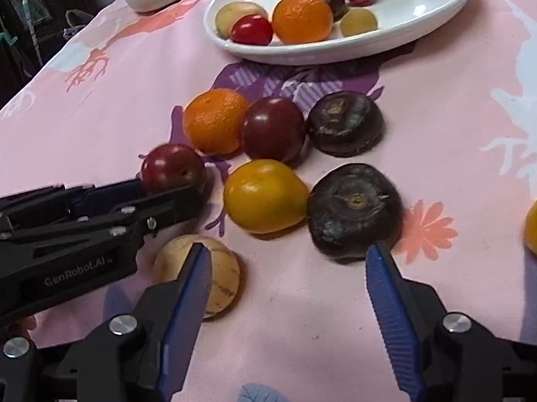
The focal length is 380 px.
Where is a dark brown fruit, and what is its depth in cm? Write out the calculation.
Position in the image: (354, 212)
Edges: (309, 230), (398, 193)
Span in the image = sqrt((398 - 309)**2 + (230 - 193)**2) = 96 px
Real span ~ 4.4 cm
Distance from the camera = focal length * real span / span in the image = 380 * 4.4 / 96 = 17.4 cm
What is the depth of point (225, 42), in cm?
27.6
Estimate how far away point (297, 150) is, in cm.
20.9
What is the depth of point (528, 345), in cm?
7.0
